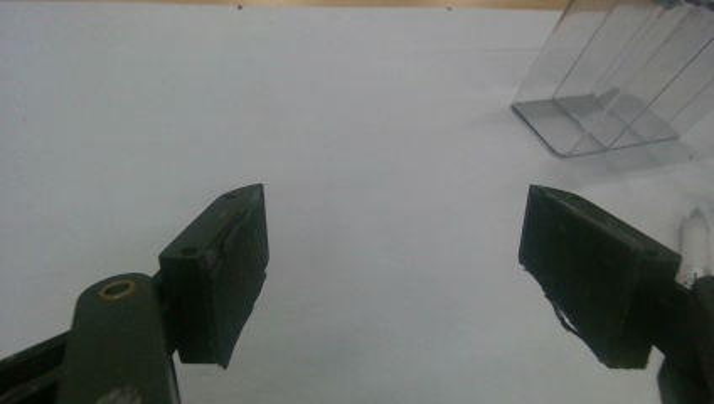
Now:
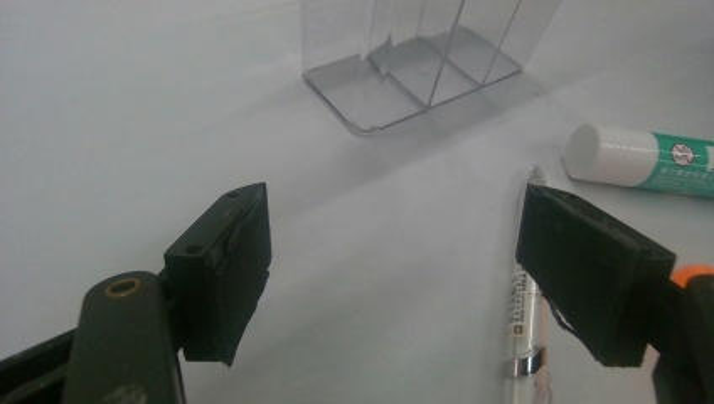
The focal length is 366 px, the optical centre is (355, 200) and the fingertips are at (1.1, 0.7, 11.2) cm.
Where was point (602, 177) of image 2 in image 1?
out of view
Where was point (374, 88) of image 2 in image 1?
[567, 126]
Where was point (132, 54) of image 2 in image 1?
[386, 66]
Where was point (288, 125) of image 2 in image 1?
[502, 139]
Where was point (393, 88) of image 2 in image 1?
[580, 129]
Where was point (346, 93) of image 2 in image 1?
[547, 124]
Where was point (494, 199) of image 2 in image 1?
[660, 224]
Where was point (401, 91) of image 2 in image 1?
[586, 133]
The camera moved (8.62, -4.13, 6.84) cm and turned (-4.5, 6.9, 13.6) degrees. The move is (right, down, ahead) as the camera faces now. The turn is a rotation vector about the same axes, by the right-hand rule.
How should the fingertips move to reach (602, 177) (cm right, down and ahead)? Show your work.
Match in image 1: out of view, so can't triangulate
Depth by eye ≈ 16.0 cm
Right of the camera = (x - centre x) * depth / focal length = (602 - 355) * 16.0 / 366 = 10.8 cm
Down from the camera = (y - centre y) * depth / focal length = (177 - 200) * 16.0 / 366 = -1.0 cm
From the fingertips = (right, down, depth) - fingertips = (10.8, -1.0, 16.0) - (1.1, 0.7, 11.2) = (9.7, -1.7, 4.8) cm
Between the fingers? no
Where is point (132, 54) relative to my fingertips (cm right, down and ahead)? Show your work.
Match in image 1: (386, 66)
Lens distortion: small
Without the rotation = (386, 66) rotated by (4.5, -6.9, -13.6) degrees = (306, 34)
Disparity in x = 306 - 132 = 174 px
Pixels from centre = 306 - 355 = -49 px
Depth = (focal length * move right - pixels from centre * move ahead) / disparity = (366 * 8.62 - (-49) * 6.84) / 174 = (3154.92 - (-335.16)) / 174 = 3490.08 / 174 = 20.1 cm
Right of the camera ≈ -12.4 cm
Down from the camera ≈ -8.1 cm
From the fingertips = (right, down, depth) - fingertips = (-12.4, -8.1, 20.1) - (1.1, 0.7, 11.2) = (-13.5, -8.8, 8.9) cm
Between the fingers? no
